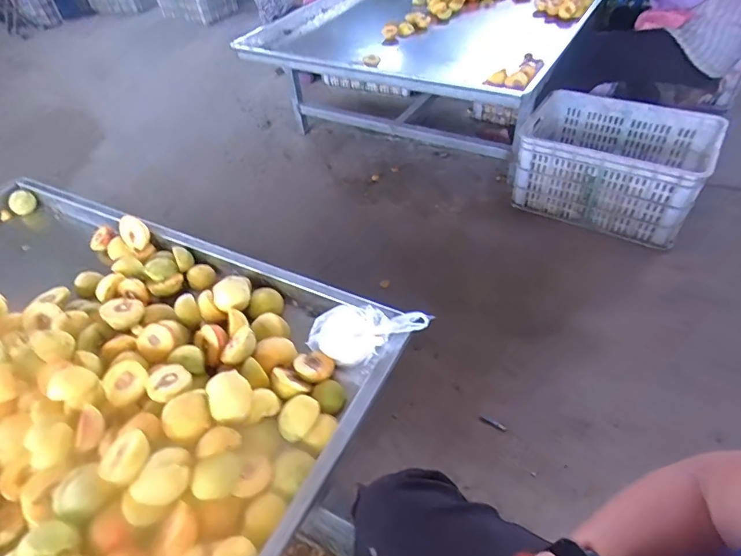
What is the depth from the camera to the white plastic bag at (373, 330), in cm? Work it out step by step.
Edge pixels: (311, 326), (428, 326)
Real size across the view ≈ 18.3 cm
Apparent size = 428 - 311 = 117 px
Focal length ≈ 460 px
Distance = focal length · real size / apparent size = 460 · 18.3 / 117 = 71.9 cm
